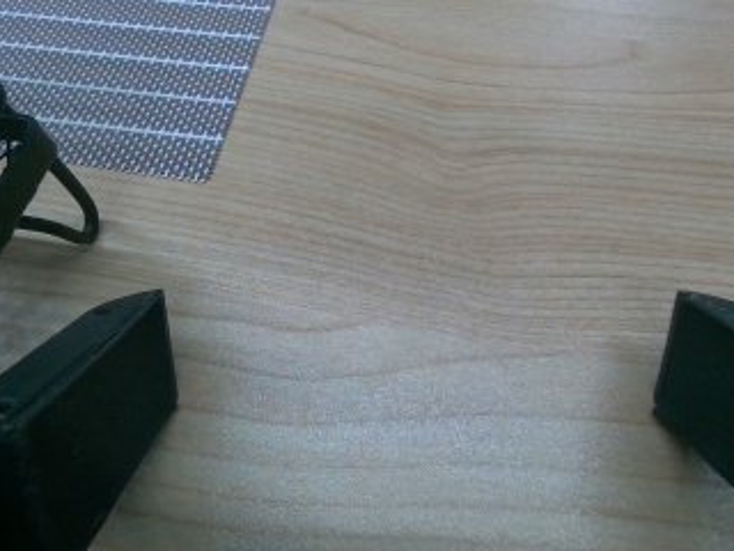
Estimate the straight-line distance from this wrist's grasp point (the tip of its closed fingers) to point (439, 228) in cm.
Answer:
1.9

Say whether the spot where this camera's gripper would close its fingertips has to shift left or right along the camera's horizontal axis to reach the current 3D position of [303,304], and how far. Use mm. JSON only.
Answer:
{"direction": "left", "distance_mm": 23}

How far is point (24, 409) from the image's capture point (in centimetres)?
5.3

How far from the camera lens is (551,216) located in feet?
0.379

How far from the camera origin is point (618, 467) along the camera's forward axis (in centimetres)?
9.1

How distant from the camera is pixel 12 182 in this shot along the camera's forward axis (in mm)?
80

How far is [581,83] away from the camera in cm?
13.4

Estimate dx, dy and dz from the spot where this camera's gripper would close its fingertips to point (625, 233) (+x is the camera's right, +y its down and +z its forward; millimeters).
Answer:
(50, -16, 1)

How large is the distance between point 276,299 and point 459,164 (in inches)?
2.19

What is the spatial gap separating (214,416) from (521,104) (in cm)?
10.7

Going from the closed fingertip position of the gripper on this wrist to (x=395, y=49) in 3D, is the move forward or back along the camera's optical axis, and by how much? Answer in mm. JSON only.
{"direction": "forward", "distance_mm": 28}

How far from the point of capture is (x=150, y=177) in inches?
4.77

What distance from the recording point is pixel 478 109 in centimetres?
13.0

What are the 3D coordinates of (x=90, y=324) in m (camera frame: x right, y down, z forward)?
(-0.039, 0.007, 0.071)

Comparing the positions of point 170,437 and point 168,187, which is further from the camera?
point 168,187

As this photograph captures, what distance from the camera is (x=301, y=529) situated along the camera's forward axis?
8.7 cm

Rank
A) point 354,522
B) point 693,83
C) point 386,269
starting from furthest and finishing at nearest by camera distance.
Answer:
1. point 693,83
2. point 386,269
3. point 354,522

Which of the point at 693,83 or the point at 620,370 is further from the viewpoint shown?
the point at 693,83

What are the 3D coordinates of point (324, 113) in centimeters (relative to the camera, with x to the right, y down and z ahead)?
(-1.1, -4.2, 13.0)

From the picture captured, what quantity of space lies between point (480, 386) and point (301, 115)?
81 mm

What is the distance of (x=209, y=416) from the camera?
3.77 inches

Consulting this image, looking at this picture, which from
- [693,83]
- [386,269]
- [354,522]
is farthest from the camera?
[693,83]

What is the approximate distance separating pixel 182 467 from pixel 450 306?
0.061 metres

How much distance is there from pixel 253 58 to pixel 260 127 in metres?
0.026

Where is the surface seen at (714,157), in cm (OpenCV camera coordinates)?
(8.7, -3.0, 12.3)

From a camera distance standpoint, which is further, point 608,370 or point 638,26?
point 638,26

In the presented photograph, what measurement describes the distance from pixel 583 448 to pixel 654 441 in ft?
0.045
